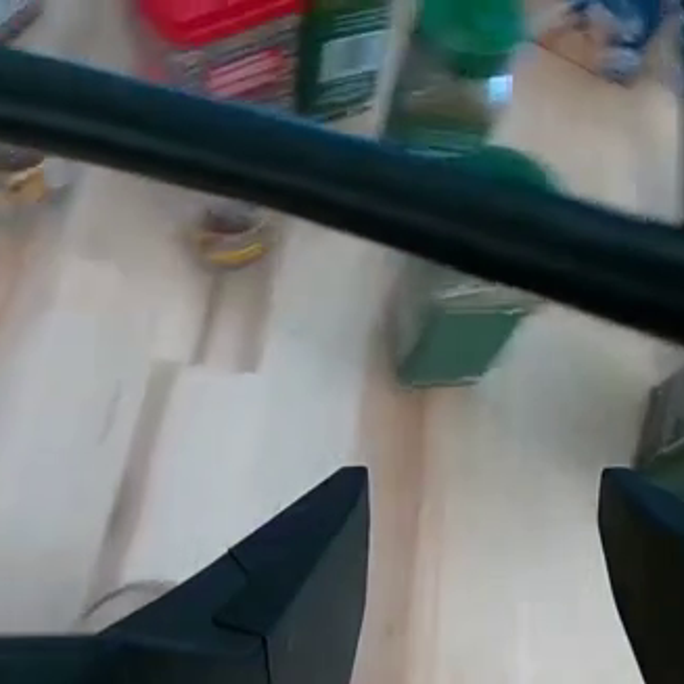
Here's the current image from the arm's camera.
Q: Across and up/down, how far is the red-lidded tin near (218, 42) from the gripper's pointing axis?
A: left: 9.3 centimeters / up: 8.7 centimeters
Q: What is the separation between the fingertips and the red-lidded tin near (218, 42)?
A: 23.8 centimeters
